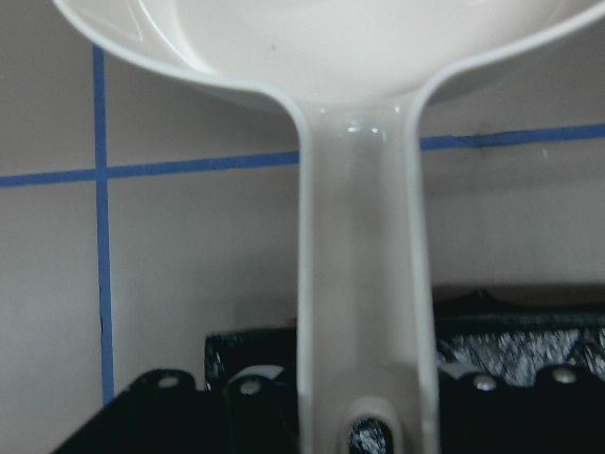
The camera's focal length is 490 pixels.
Operator: Can you tell if the spot at pixel [506, 437] is more than 3 inches away from the camera? (yes/no)
Robot: Yes
Operator: What's the distance between the spot at pixel [342, 59] and the spot at pixel [244, 237], in inches?
Robot: roughly 8.3 inches
Operator: Find the depth of the spot at pixel [244, 237]. (in inches)
Robot: That's 14.7 inches.
Operator: The spot at pixel [332, 49] and the spot at pixel [60, 265]: which is further from the camera?
Robot: It would be the spot at pixel [60, 265].
